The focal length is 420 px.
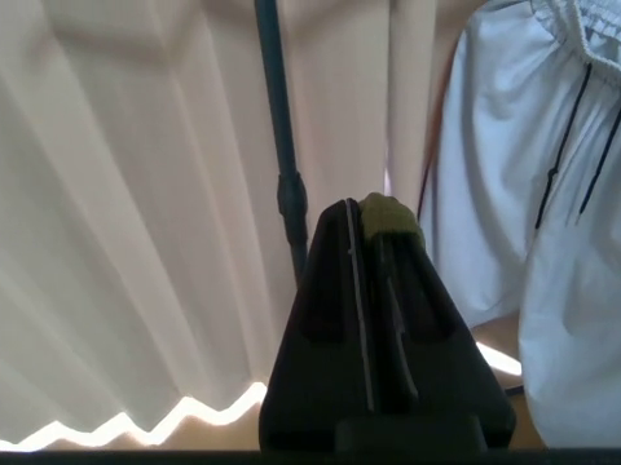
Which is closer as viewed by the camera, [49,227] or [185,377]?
[49,227]

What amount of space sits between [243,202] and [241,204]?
1.1 cm

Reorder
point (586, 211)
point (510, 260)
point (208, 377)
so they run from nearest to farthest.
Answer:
point (586, 211) → point (510, 260) → point (208, 377)

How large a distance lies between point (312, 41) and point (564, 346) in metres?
0.606

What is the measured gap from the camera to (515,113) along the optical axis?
542 mm

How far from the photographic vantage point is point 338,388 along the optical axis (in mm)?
77

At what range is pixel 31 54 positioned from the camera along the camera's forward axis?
49.5cm

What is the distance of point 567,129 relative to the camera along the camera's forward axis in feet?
1.613

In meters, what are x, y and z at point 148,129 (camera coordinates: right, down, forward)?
(-0.223, -0.142, 0.588)

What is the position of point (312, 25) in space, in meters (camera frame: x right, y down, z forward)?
(0.002, -0.269, 0.546)

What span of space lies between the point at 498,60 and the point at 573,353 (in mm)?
467

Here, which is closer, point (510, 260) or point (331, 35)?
point (331, 35)

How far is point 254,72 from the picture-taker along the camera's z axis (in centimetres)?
55.9

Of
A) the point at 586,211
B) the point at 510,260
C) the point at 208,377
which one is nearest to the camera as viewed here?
the point at 586,211

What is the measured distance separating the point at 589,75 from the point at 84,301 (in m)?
0.872

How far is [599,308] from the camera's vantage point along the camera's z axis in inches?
23.07

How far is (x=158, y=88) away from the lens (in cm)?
56.7

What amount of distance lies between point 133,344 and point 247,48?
71.0cm

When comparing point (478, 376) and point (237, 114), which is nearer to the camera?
point (478, 376)

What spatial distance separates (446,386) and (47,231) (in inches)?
30.09

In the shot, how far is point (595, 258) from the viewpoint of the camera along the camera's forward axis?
1.831ft

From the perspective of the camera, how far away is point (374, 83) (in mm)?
567

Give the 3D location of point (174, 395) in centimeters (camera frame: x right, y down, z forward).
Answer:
(-36.9, 44.1, 115.3)
